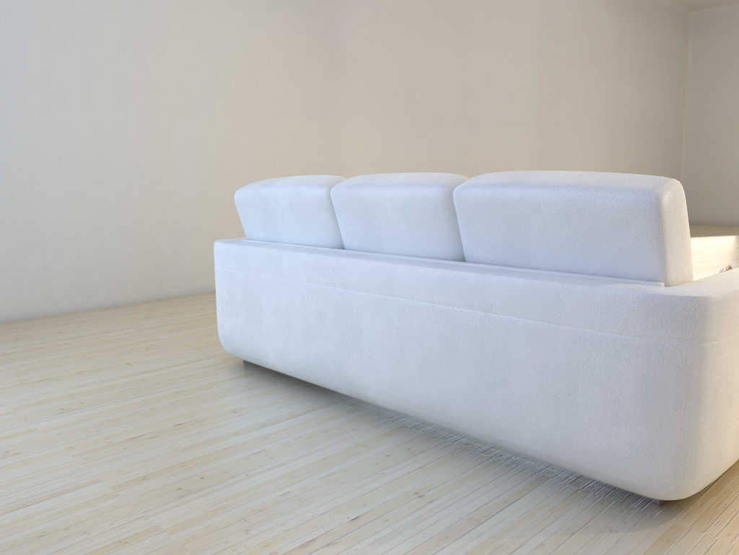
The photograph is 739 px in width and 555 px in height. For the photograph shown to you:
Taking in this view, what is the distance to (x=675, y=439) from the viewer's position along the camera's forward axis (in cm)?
151

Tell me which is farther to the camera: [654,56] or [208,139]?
[654,56]

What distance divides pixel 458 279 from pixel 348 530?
76 centimetres

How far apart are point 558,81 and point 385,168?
334 centimetres

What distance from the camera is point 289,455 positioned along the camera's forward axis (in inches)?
77.6

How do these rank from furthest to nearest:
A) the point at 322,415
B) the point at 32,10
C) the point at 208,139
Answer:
1. the point at 208,139
2. the point at 32,10
3. the point at 322,415

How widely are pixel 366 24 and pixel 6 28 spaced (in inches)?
118

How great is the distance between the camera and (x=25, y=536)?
5.04 feet

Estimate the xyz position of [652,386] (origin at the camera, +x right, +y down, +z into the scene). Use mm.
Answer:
(670, 257, 1517)

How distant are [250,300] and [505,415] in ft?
4.20

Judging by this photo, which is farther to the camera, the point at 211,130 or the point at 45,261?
the point at 211,130

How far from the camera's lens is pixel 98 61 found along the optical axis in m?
4.14

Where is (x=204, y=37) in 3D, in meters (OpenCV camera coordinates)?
(-1.20, -1.74, 4.65)

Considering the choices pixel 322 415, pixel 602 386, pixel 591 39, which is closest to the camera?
pixel 602 386

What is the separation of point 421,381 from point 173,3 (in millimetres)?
3630

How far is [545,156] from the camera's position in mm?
8069

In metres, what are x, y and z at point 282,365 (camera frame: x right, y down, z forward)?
(-0.35, 0.36, 2.60)

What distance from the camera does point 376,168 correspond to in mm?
5995

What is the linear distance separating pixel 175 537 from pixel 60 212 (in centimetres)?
313

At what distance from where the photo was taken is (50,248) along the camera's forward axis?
4.05 m

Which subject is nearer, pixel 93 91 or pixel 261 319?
pixel 261 319

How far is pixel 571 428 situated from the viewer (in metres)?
1.68

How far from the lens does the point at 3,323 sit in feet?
12.7
